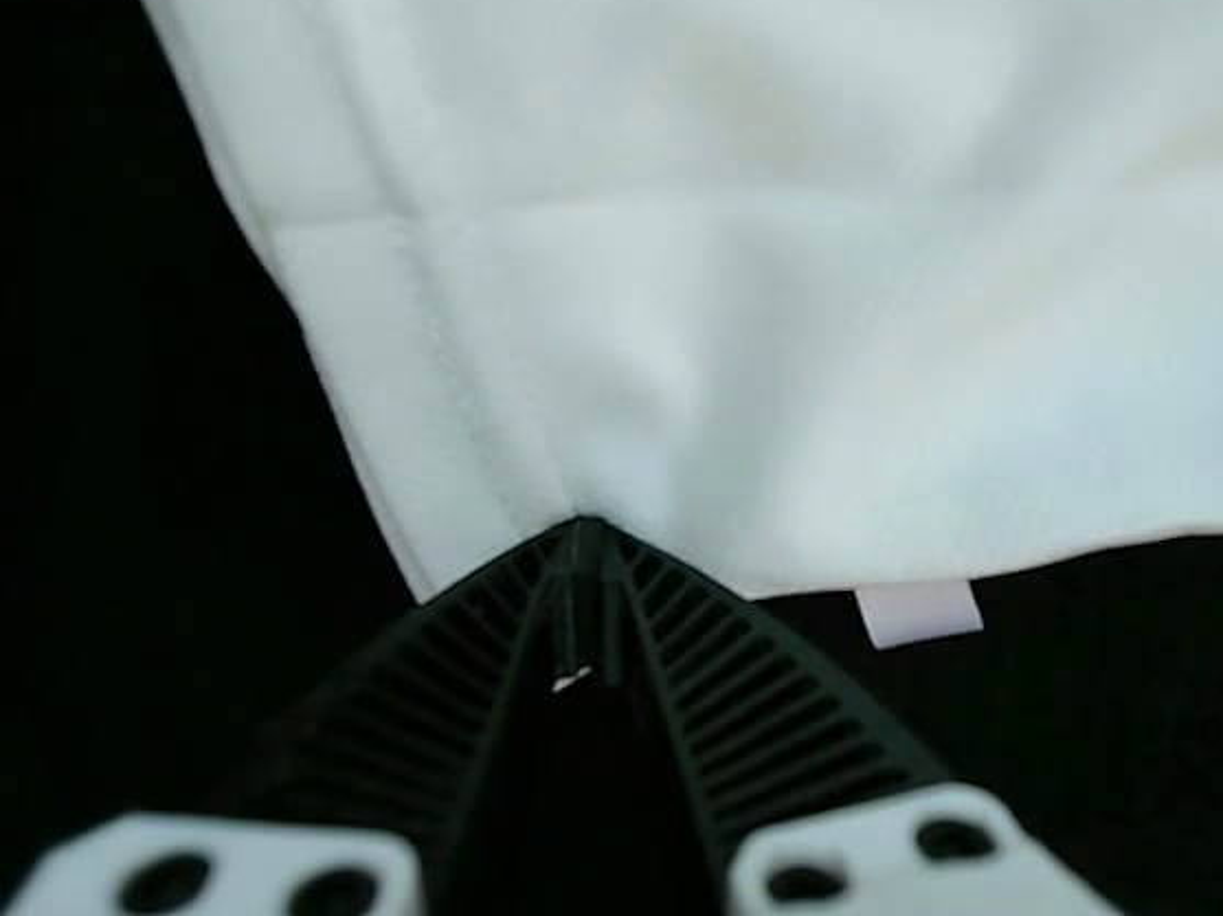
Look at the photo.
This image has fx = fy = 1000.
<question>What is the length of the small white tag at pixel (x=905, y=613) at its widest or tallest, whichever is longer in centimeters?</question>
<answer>1.7 cm</answer>
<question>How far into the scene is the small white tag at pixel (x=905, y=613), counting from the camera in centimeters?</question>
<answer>15.7 cm</answer>
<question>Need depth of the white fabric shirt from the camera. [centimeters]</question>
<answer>14.7 cm</answer>
